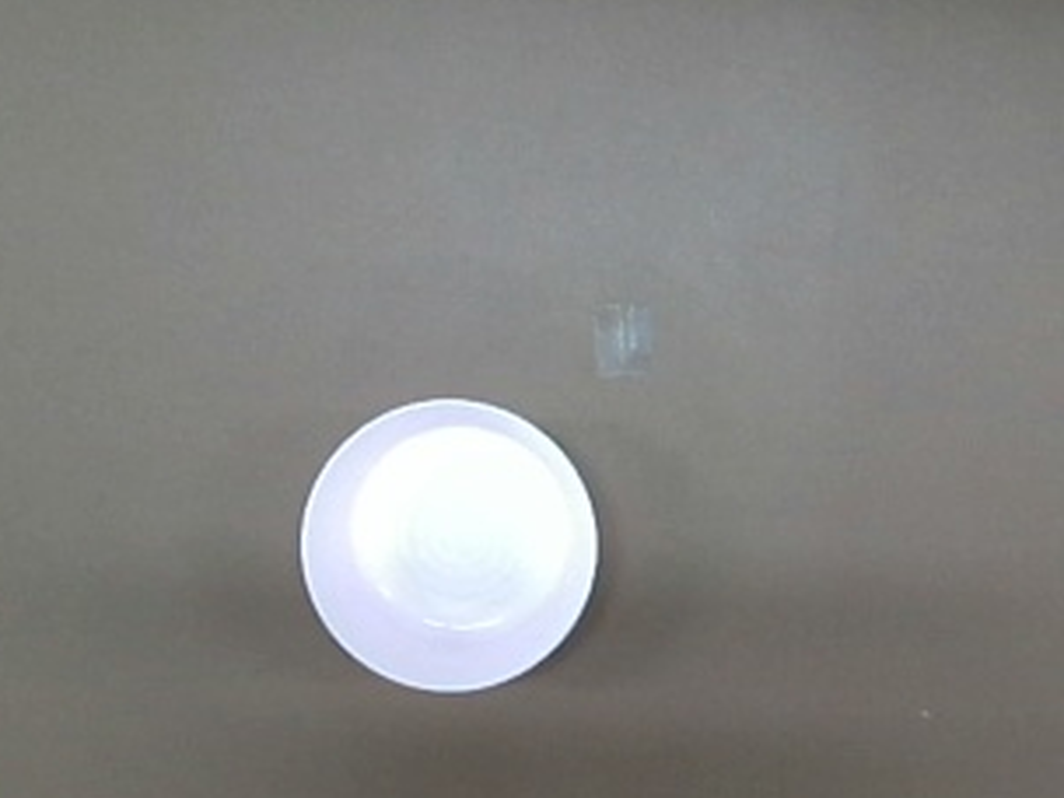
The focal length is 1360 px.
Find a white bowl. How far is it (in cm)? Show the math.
Location: (453, 519)
Edges: (302, 546), (596, 546)
Span in pixels = 596 - 302 = 294 px
Actual span ~ 12.5 cm
Distance from the camera = focal length * actual span / span in pixels = 1360 * 12.5 / 294 = 57.8 cm
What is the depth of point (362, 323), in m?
0.58
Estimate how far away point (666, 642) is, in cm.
59.9
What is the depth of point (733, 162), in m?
0.58
